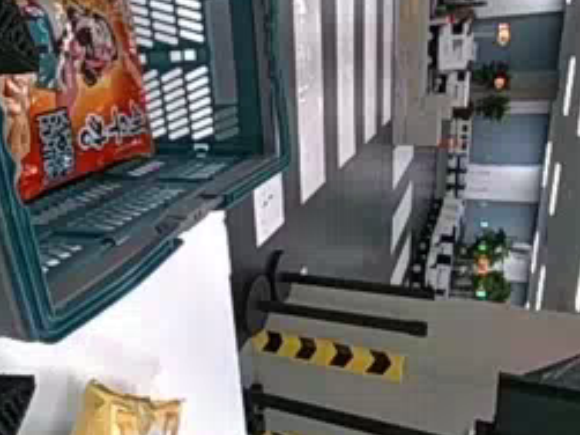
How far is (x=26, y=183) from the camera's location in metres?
0.31

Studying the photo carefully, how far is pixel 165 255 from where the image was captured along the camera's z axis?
0.28 meters

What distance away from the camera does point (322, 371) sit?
8.714 ft

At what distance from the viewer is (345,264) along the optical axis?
4714 millimetres

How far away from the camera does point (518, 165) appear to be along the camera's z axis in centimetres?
1380.0

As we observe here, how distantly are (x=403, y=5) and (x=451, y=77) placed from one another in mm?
3539

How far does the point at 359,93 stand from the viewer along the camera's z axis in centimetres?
461.5

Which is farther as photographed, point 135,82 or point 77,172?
point 135,82

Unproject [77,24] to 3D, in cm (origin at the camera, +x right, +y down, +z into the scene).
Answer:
(-15.7, -14.3, 35.3)

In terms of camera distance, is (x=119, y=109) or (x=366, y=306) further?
(x=366, y=306)

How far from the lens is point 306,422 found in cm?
278.8

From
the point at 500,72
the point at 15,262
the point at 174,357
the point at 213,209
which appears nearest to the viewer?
the point at 15,262

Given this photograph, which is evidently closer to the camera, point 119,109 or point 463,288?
point 119,109

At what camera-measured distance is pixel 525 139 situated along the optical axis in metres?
13.61

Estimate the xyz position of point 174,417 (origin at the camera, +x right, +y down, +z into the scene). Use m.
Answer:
(-0.118, 0.204, 0.497)

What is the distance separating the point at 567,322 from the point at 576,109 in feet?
28.52

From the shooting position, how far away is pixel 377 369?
2.55 metres

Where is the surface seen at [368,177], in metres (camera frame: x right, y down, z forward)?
(0.783, -0.415, 5.312)

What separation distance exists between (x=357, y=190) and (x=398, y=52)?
7.818 feet

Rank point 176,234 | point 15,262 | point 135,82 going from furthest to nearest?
point 135,82
point 176,234
point 15,262

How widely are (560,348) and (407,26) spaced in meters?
4.89

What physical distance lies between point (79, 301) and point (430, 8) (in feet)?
30.77

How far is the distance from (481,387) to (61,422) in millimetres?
2310
